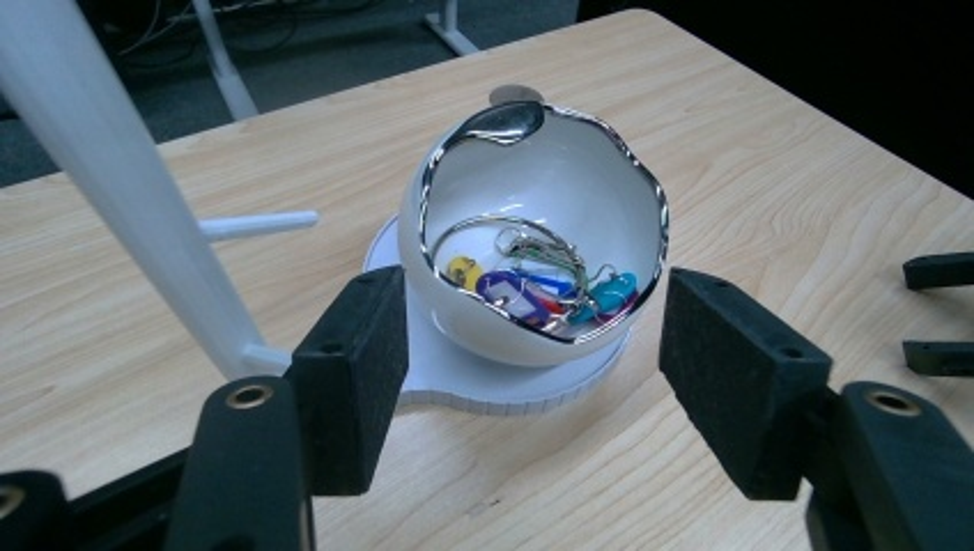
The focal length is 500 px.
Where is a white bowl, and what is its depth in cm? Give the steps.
Pixel: (531, 164)
Edge pixels: (473, 352), (591, 118)
Size in pixels = √((591 − 473)² + (352 − 118)²) = 262 px
True size ≈ 13.6 cm
Depth = focal length × true size ÷ size in pixels = 500 × 13.6 ÷ 262 = 26.0 cm
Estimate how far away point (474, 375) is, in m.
0.265
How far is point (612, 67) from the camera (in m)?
0.491
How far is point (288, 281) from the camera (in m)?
0.311
